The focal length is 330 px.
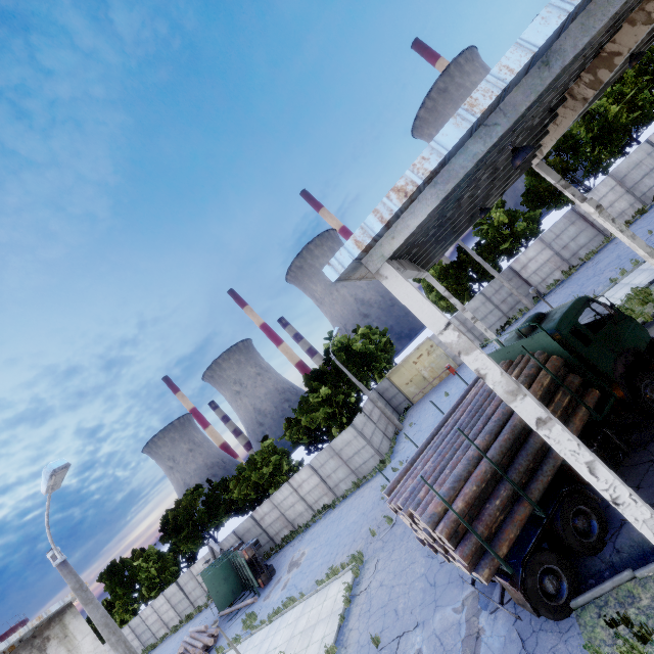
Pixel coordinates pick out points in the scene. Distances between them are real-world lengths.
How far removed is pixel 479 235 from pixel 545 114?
2251cm

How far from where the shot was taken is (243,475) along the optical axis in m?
33.6

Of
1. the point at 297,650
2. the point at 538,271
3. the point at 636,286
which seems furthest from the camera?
the point at 538,271

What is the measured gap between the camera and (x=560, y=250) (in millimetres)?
26453

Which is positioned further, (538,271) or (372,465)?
(538,271)

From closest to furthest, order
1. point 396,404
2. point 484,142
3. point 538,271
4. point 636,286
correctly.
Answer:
point 484,142 → point 636,286 → point 538,271 → point 396,404

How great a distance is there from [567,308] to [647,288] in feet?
28.7

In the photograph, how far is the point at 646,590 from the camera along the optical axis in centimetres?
625

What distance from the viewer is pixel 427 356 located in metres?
31.2

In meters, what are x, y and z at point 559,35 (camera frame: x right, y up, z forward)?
(2.79, 3.50, 3.92)

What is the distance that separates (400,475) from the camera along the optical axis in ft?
32.2

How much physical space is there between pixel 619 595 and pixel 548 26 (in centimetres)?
977

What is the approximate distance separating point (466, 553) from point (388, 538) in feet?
33.4

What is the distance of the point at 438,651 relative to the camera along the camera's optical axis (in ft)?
28.4

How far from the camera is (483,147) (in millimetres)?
4422

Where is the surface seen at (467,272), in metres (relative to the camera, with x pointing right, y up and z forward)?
(12.80, 4.98, 29.78)

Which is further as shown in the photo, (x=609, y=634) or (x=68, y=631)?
(x=68, y=631)

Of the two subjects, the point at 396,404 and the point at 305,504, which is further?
the point at 396,404

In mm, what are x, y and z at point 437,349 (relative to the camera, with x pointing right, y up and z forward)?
(10442, -2165, 30797)

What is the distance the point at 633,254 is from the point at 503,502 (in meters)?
20.6

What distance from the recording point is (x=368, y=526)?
59.5 feet

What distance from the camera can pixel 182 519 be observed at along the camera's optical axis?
3538 cm

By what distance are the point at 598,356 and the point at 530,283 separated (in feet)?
69.7
